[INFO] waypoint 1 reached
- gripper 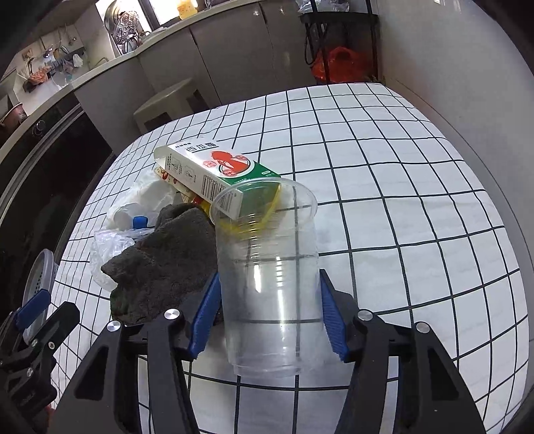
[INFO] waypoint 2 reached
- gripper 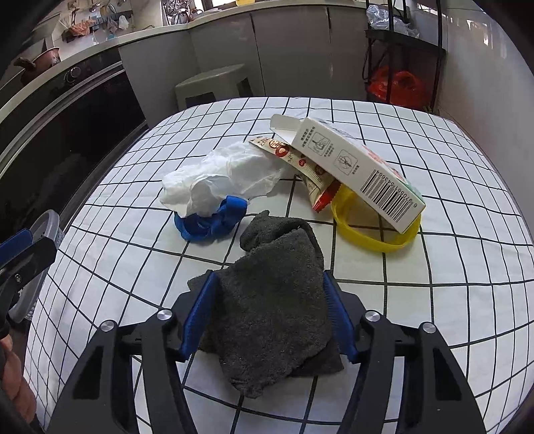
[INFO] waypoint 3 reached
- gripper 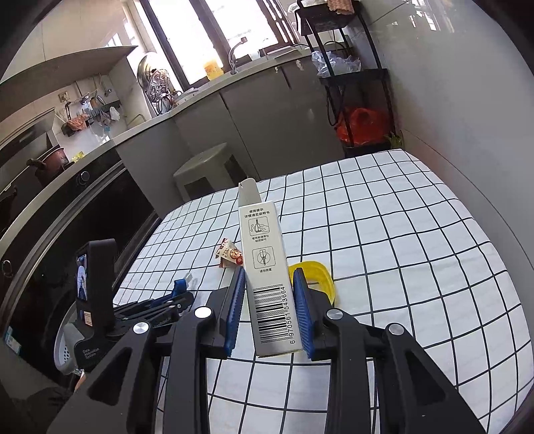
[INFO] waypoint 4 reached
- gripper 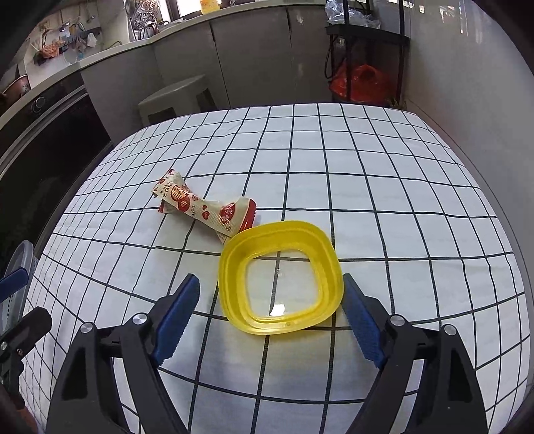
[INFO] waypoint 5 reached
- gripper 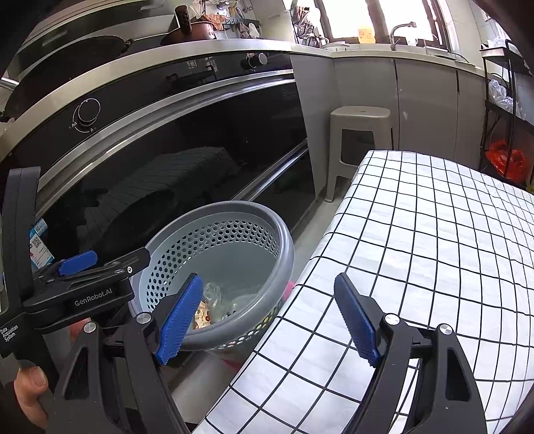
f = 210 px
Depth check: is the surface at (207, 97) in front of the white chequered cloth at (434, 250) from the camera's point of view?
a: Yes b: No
b: No
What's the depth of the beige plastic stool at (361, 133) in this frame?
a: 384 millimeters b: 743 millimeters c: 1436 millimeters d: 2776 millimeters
b: 743 millimeters
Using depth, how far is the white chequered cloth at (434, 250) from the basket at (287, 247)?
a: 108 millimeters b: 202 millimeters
b: 202 millimeters
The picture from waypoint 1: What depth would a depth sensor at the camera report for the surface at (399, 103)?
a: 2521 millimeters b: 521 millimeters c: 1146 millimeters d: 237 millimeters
d: 237 millimeters
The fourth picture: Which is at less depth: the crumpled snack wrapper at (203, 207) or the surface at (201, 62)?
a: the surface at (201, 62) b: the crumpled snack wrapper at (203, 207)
b: the crumpled snack wrapper at (203, 207)
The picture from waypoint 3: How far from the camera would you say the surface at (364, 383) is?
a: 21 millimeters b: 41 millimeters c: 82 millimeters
b: 41 millimeters
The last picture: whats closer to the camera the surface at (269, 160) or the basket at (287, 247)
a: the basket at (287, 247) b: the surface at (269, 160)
a: the basket at (287, 247)
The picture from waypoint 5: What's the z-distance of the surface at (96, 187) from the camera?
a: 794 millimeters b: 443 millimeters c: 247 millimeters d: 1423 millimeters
c: 247 millimeters
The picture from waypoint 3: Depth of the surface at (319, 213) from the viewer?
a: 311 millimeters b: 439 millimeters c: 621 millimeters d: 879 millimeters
a: 311 millimeters
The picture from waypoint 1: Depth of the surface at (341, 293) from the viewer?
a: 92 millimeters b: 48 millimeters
a: 92 millimeters
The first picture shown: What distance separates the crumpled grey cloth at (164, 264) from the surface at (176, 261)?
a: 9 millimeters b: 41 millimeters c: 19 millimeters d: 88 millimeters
a: 9 millimeters
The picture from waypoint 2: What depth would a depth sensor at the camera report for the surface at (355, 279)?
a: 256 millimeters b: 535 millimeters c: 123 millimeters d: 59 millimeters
c: 123 millimeters
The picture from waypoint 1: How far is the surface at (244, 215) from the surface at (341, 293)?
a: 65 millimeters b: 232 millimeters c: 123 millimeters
a: 65 millimeters
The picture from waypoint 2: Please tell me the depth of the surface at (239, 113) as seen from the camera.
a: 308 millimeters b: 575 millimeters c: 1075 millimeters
a: 308 millimeters
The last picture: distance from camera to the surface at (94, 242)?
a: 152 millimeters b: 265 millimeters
b: 265 millimeters
